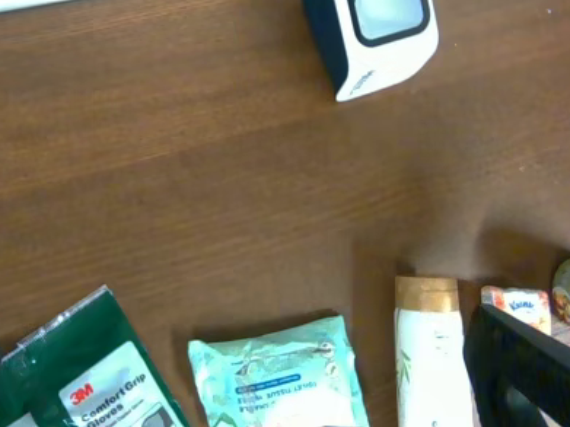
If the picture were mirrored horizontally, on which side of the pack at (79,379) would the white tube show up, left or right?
left

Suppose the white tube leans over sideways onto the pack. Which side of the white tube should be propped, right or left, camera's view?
left

